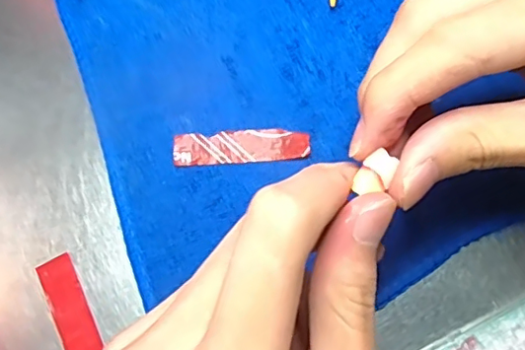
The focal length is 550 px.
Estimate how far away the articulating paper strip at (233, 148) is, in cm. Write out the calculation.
Edges: (172, 151), (310, 143)
Real span ≈ 6.0 cm
Apparent span = √((310 − 172)² + (151 − 143)²) = 138 px
Depth = focal length × real span / apparent span = 550 × 6.0 / 138 = 23.9 cm
